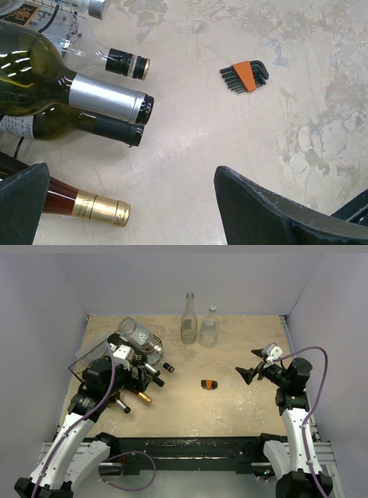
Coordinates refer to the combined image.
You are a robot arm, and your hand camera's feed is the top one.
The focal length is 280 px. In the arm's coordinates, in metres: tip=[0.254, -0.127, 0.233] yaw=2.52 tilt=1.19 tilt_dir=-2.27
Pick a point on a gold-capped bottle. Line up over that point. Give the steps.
Gold-capped bottle: pixel (101, 208)
Going straight down, the gripper lands at: (107, 197)
Error right in the image: about -0.007 m
Error up in the image: about -0.012 m
Image right, in the arm's axes = (cos(yaw), sin(yaw)) = (cos(2.52), sin(2.52)) = (-0.813, 0.582)
Image up, in the arm's axes = (-sin(yaw), cos(yaw)) = (-0.582, -0.813)
Move = error right * image right + error up * image up = -0.007 * (-0.813, 0.582) + (-0.012) * (-0.582, -0.813) = (0.013, 0.006) m
Target = tip + move = (0.254, -0.127) + (0.013, 0.006) = (0.267, -0.121) m
Distance to move = sqrt(0.013^2 + 0.006^2) = 0.014 m
Lined up to begin with (within 0.02 m)? 0.014 < 0.02, so yes
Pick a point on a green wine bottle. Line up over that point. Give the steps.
Green wine bottle: pixel (29, 80)
Going straight down, the gripper lands at: (107, 197)
Error right in the image: about -0.070 m
Error up in the image: about 0.074 m
Image right, in the arm's axes = (cos(yaw), sin(yaw)) = (cos(2.52), sin(2.52)) = (-0.813, 0.582)
Image up, in the arm's axes = (-sin(yaw), cos(yaw)) = (-0.582, -0.813)
Move = error right * image right + error up * image up = -0.070 * (-0.813, 0.582) + 0.074 * (-0.582, -0.813) = (0.014, -0.101) m
Target = tip + move = (0.254, -0.127) + (0.014, -0.101) = (0.268, -0.228) m
Distance to move = sqrt(0.014^2 + (-0.101)^2) = 0.102 m
Lined up to begin with (within 0.02 m)? 0.102 >= 0.02, so no
